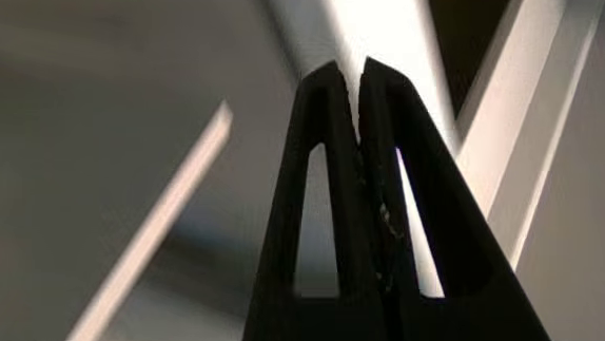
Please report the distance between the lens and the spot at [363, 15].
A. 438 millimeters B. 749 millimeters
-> A
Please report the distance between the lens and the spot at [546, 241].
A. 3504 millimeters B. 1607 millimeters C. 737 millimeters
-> C
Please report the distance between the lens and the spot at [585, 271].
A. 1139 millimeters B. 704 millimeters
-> B
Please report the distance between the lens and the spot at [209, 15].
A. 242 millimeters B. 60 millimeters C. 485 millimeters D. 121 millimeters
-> C
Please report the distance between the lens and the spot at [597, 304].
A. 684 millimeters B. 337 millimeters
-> A
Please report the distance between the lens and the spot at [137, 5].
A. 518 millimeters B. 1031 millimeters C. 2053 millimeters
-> A
